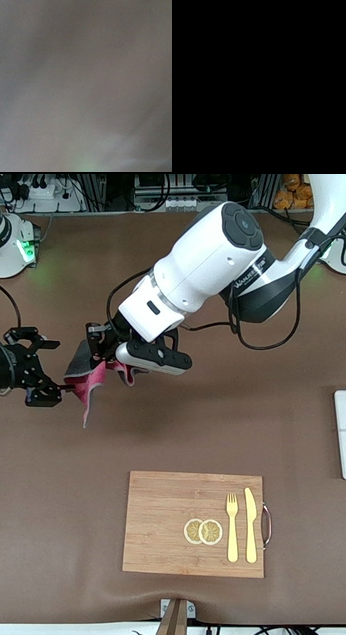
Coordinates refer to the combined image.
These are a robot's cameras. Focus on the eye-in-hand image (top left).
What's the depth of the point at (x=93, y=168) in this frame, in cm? ~76.6cm.
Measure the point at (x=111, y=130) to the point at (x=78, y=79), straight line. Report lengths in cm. ~19.0cm.
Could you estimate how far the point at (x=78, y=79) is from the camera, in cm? ~53.3cm.
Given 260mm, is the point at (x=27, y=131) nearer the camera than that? No.
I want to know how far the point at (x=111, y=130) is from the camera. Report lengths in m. ~0.668m.
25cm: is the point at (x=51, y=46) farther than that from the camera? Yes.
